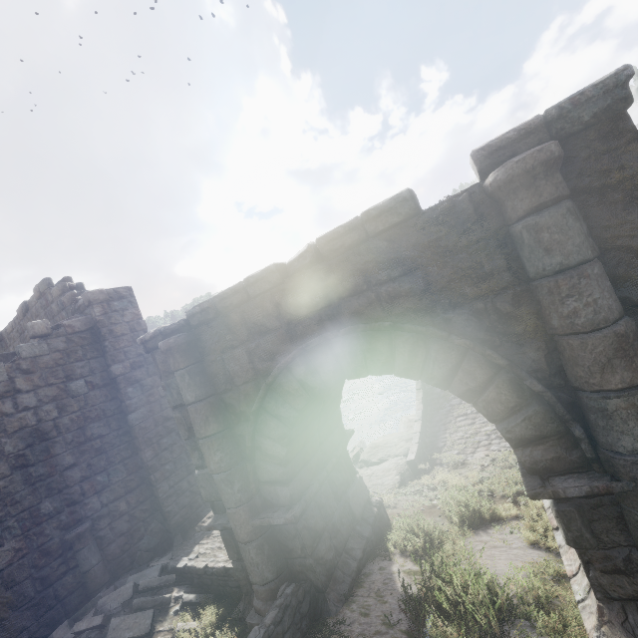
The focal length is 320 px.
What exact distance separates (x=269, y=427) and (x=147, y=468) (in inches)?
231

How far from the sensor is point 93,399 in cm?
854

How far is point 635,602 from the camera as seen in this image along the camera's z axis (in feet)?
11.6

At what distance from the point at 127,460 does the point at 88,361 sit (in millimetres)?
2899

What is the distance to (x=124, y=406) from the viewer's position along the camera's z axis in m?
8.95

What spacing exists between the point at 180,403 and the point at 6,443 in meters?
4.48

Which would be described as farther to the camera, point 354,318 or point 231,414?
point 231,414

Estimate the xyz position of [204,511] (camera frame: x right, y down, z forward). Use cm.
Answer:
(-337, 570, 942)

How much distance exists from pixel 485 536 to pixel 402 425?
11.0 metres

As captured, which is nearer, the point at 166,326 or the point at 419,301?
the point at 419,301

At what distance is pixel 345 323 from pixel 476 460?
967cm

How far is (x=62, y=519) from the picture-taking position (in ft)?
24.0

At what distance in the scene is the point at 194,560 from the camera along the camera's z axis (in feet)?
23.8

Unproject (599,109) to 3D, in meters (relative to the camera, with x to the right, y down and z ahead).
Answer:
(2.67, -2.00, 3.04)

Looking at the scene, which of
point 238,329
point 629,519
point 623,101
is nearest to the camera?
point 623,101

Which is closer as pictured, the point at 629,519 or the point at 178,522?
the point at 629,519

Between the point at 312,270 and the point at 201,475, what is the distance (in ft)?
14.7

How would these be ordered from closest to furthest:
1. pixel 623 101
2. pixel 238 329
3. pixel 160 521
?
pixel 623 101 < pixel 238 329 < pixel 160 521

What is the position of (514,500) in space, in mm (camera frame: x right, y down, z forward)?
(4502, 4182, 7332)

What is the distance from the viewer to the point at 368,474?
38.9 feet

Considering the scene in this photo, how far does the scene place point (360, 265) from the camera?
4262mm

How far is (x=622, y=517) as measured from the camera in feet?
11.4

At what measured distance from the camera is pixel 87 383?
855cm
